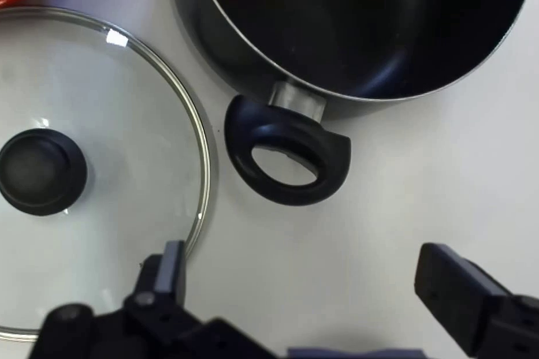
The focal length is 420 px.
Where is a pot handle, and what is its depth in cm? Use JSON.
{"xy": [289, 152], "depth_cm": 25.9}
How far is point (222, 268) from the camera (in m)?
0.36
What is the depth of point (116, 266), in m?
0.34
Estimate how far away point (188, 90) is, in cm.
34.5
